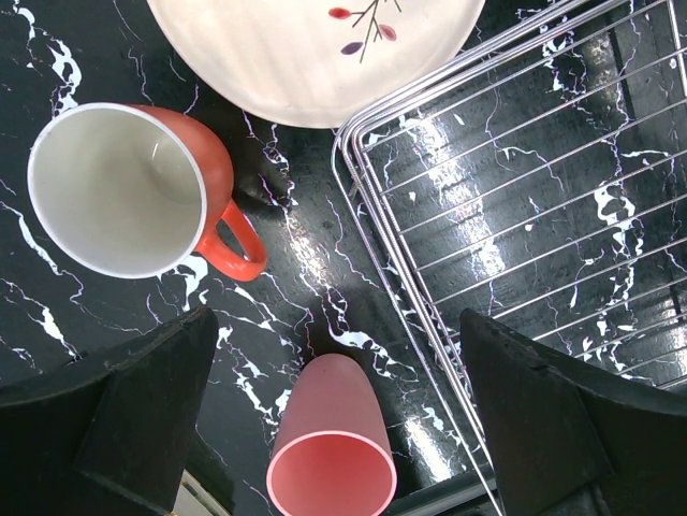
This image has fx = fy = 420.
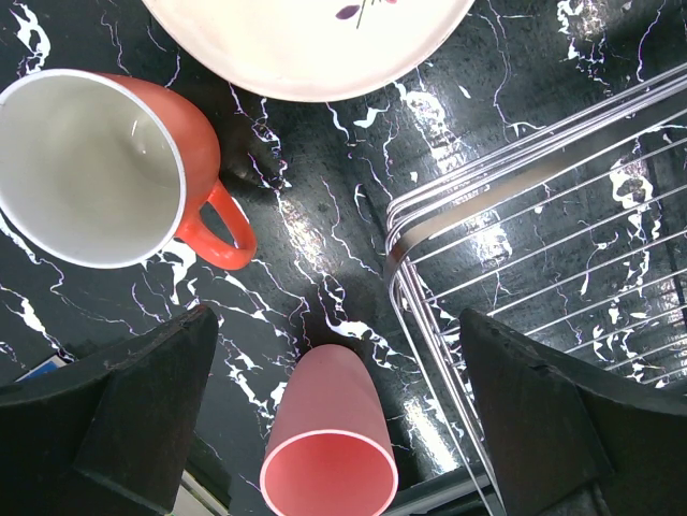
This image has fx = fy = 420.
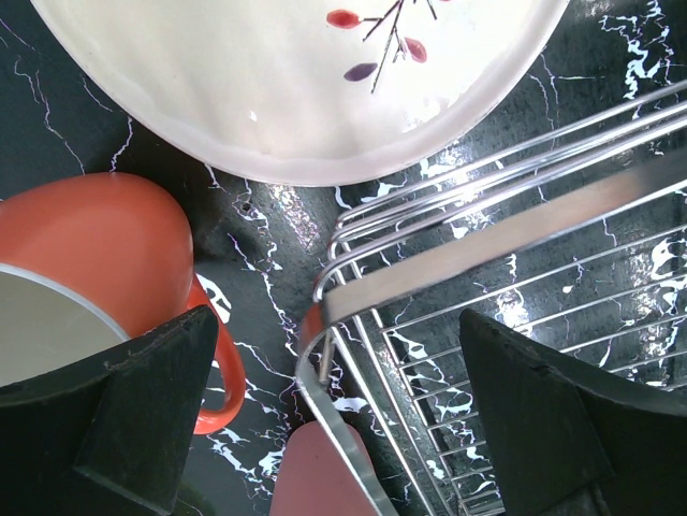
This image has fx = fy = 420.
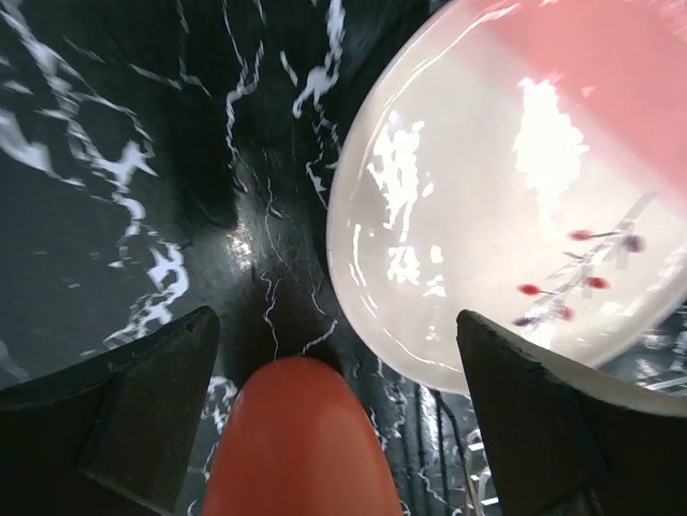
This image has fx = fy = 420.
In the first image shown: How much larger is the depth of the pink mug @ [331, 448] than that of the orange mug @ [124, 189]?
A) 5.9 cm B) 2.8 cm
A
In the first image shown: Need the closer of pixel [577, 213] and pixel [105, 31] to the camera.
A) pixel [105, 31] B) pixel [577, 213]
A
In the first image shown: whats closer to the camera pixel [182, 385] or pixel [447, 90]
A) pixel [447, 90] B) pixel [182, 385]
B
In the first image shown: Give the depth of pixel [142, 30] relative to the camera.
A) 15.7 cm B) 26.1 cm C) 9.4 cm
B
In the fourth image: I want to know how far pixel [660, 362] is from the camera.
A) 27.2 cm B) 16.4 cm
A
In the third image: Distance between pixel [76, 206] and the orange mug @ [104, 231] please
1.4 cm.
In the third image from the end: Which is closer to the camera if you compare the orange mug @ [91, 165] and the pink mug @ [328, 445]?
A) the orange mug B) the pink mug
A
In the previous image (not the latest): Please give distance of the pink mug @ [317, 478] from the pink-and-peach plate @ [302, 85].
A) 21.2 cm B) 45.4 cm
A
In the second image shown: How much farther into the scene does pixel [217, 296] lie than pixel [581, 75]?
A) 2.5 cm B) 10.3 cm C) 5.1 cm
C
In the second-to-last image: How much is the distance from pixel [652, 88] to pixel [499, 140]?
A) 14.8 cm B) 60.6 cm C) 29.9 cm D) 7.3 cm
D
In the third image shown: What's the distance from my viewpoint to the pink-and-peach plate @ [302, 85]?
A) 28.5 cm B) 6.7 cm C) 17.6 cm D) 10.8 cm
C
